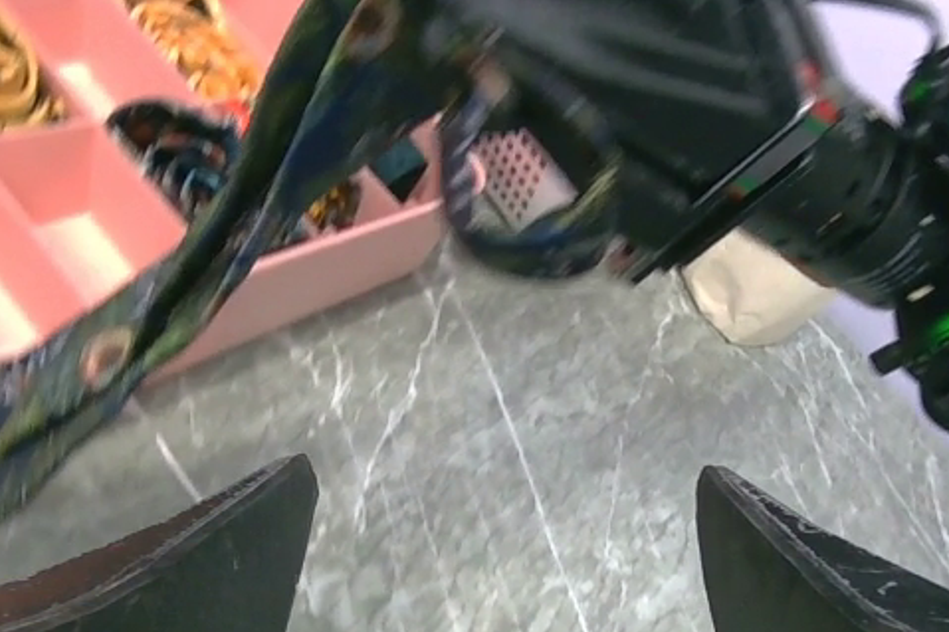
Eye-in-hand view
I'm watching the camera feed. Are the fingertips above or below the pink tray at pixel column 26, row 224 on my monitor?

below

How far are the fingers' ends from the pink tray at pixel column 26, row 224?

282 mm

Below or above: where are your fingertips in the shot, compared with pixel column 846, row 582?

above

